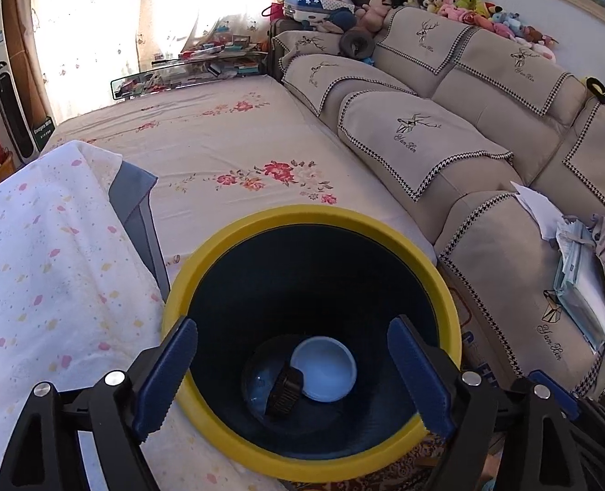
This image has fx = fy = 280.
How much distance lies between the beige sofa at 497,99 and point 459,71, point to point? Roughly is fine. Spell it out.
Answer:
Twenty-nine centimetres
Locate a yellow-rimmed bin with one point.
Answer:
242,450
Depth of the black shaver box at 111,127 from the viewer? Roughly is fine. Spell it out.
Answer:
Not in this picture
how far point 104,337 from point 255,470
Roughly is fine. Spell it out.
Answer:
Twelve centimetres
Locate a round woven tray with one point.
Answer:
Not in view
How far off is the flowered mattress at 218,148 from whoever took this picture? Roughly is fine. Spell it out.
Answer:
One hundred eighteen centimetres
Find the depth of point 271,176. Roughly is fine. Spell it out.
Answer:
One hundred seven centimetres
